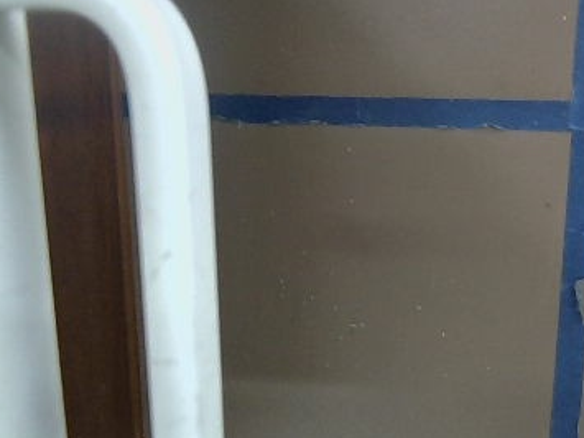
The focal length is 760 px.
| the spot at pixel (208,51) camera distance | 26.5 centimetres |
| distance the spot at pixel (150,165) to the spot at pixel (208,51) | 16.7 centimetres |
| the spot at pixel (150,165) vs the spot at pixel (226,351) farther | the spot at pixel (226,351) |
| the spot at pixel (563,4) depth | 23.5 centimetres |
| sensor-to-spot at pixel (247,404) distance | 28.8 centimetres |
